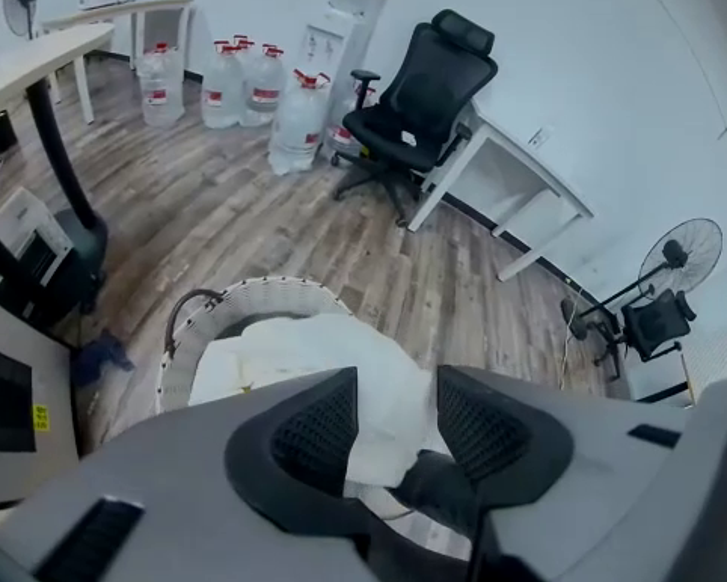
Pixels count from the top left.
What's the as-the-crow-flies distance from the surface at 239,180 to the surface at 423,353? (Unit: cm) Answer in a sentence. -> It comes to 139.1 centimetres.
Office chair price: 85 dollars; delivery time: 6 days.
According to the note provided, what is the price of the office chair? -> 85 dollars
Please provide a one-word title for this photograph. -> Workroom
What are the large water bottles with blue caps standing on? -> The bottles have red caps rather than blue ones, and they are standing on the floor.
Please tell me whether the wicker basket at 261,290 or the surface at 335,174 is farther from the camera. Answer in a sentence. -> That's the surface at 335,174.
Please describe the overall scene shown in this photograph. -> The photograph shows a room with pale walls and a wood-patterned floor, viewed from above a gripper. A woven basket holding white material is in front of the gripper. Large plastic bottles, a black office chair, light-coloured tables and a standing fan are farther away.
